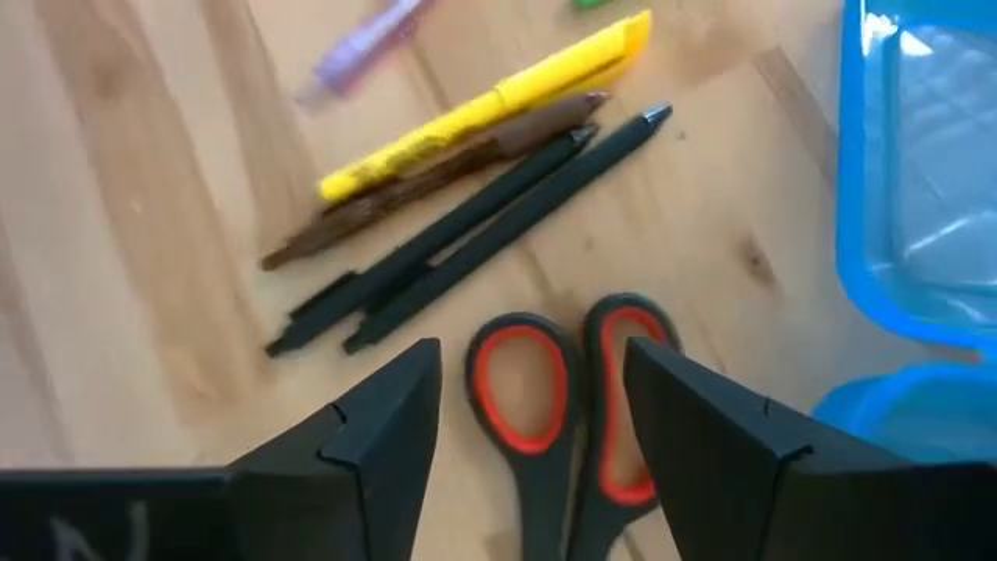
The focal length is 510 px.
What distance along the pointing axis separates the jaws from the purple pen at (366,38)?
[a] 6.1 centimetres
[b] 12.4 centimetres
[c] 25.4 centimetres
[b] 12.4 centimetres
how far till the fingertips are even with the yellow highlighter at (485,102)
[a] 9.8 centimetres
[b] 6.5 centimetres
[a] 9.8 centimetres
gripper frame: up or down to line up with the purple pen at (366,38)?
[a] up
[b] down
[a] up
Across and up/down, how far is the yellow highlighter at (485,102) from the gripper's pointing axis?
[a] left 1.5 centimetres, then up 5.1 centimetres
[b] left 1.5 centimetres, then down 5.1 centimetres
[a] left 1.5 centimetres, then up 5.1 centimetres
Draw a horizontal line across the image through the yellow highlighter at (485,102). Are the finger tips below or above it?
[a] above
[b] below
[b] below
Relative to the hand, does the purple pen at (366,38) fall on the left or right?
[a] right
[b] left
[b] left
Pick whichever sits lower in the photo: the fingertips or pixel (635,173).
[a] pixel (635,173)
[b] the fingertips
[b] the fingertips
